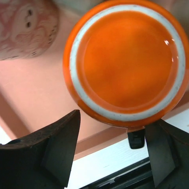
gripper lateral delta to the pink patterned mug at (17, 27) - 7 centimeters to the left.
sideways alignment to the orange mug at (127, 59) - 1 centimeter to the right.
